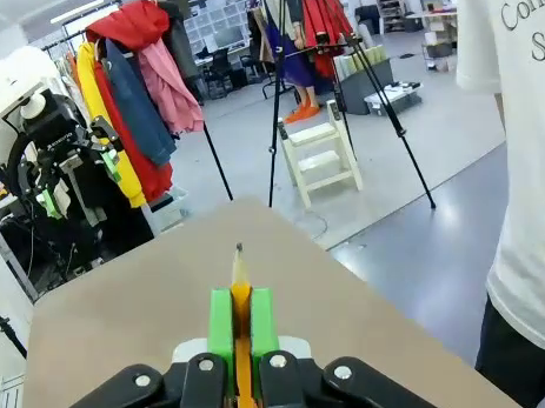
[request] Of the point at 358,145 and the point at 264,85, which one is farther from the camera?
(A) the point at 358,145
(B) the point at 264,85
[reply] (B)
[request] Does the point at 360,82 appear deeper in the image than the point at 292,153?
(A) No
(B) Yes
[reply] (B)
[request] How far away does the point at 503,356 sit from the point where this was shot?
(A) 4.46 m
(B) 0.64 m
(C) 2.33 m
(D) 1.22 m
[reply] (B)
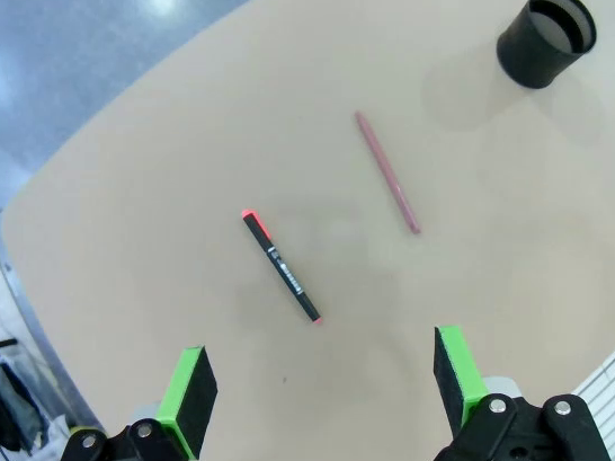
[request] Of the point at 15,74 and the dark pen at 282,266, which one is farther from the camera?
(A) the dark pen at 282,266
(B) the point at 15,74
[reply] (B)
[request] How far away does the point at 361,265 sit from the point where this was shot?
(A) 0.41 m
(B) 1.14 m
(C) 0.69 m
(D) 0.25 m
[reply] (A)
